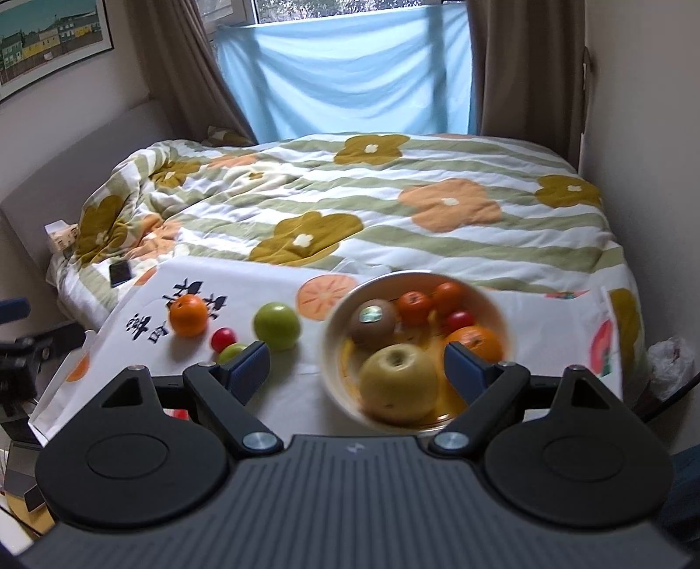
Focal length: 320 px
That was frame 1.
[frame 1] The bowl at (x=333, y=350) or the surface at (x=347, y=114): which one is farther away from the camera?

surface at (x=347, y=114)

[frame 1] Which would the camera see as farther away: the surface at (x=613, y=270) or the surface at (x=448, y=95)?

surface at (x=448, y=95)

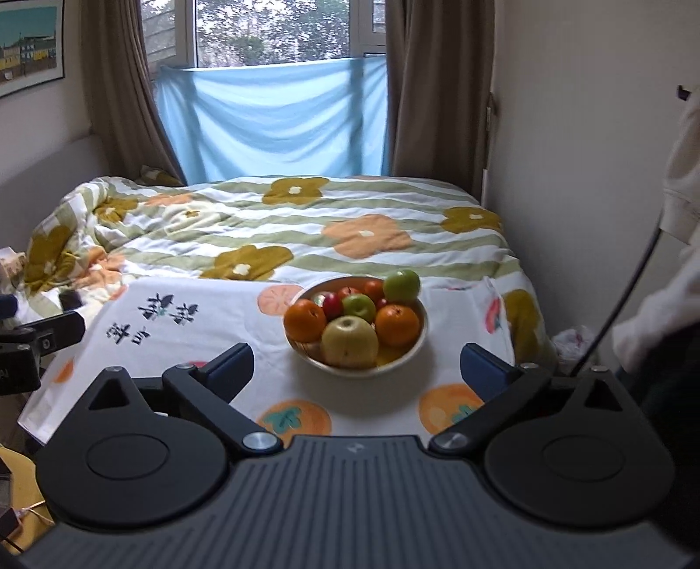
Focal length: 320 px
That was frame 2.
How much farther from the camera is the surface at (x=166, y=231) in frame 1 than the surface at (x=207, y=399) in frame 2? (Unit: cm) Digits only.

94.6

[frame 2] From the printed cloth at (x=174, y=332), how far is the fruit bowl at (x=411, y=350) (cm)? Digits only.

36.6

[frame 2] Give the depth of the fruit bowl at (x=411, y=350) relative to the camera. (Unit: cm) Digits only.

40.3

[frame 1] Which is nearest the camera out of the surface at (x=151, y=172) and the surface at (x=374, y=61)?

surface at (x=151, y=172)

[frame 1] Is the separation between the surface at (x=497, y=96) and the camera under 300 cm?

Yes.

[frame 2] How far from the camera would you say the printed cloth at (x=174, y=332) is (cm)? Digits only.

46.1

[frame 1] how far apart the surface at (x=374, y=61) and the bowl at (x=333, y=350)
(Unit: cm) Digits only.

147.7

